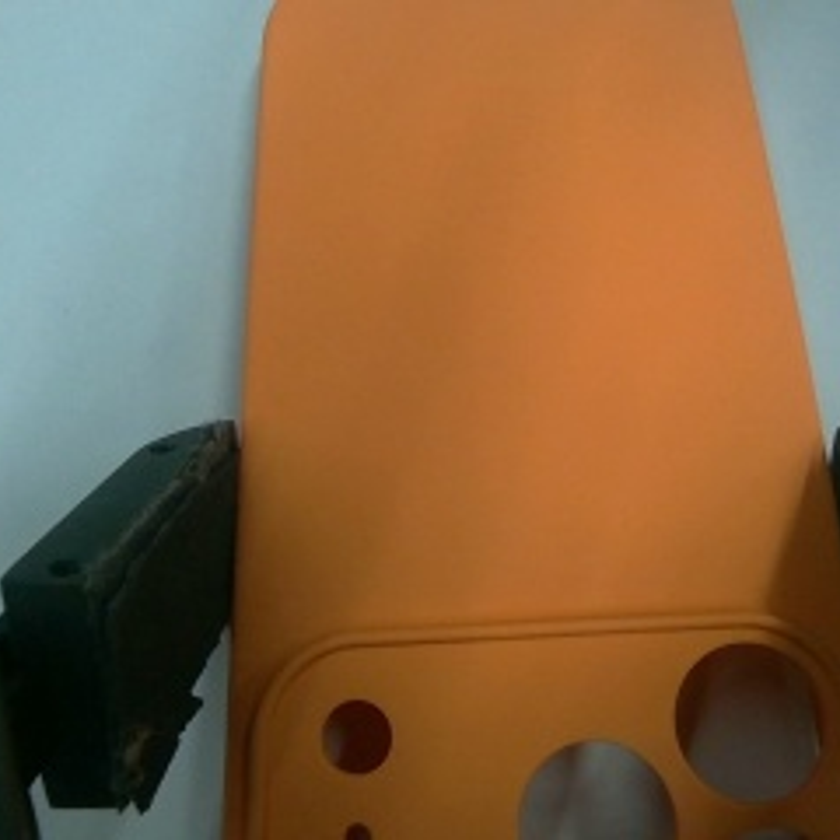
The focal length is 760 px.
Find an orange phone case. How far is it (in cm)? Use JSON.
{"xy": [540, 544], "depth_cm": 8.2}
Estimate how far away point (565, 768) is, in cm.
8.8
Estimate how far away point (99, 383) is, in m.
0.117
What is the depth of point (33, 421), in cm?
11.5
